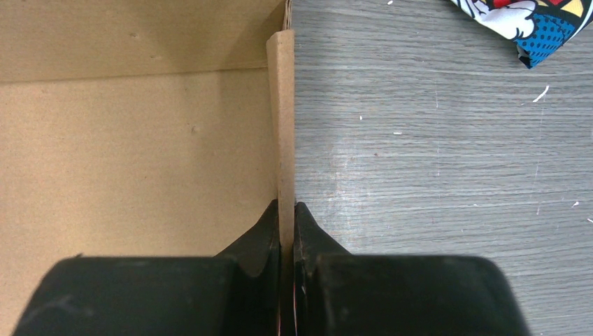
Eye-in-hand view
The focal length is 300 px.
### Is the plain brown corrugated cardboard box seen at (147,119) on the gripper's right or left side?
Left.

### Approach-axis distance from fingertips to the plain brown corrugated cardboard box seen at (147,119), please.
2.4 centimeters.

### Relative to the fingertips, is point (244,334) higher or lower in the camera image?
Lower.

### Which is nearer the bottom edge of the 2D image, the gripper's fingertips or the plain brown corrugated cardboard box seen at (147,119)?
The gripper's fingertips.

